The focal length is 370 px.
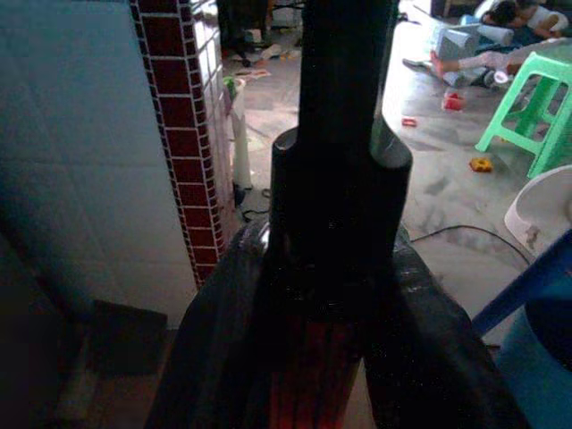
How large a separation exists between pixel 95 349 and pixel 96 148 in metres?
0.503

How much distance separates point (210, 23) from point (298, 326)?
1.928 ft

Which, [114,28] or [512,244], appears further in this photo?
[512,244]

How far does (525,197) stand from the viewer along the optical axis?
119.5 centimetres

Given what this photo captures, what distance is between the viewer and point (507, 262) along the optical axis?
111.8 cm

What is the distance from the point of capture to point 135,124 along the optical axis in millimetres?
548

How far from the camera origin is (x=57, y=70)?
50.7 centimetres

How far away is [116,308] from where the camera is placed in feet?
2.858

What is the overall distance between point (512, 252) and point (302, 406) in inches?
50.24

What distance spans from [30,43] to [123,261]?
0.428 meters

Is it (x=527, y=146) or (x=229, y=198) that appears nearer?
(x=229, y=198)

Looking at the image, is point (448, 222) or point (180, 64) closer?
point (180, 64)

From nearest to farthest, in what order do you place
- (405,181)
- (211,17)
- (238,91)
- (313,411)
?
(405,181) → (313,411) → (211,17) → (238,91)

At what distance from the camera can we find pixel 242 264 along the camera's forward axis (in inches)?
2.68

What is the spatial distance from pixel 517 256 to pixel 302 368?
127.7 centimetres

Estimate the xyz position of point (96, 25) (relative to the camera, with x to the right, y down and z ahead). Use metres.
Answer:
(-0.246, -0.240, 0.464)

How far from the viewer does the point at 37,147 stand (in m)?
0.596

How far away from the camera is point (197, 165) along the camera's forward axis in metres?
0.583

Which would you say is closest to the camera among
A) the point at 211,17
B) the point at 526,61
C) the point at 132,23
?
the point at 132,23

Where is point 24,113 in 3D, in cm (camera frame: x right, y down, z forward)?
(-40.6, -15.2, 55.8)

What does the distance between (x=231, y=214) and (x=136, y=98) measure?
361 millimetres

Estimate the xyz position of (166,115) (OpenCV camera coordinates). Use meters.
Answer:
(-0.177, -0.142, 0.529)

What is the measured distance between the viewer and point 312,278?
6.6 centimetres
